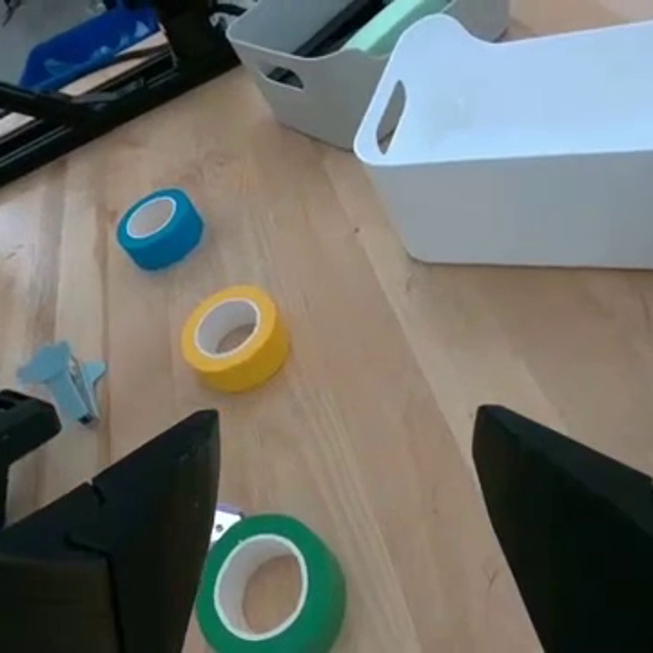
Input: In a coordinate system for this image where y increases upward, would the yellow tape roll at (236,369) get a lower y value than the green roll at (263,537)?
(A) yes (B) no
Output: B
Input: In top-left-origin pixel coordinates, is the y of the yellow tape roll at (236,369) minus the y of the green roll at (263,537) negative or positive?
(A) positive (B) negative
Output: B
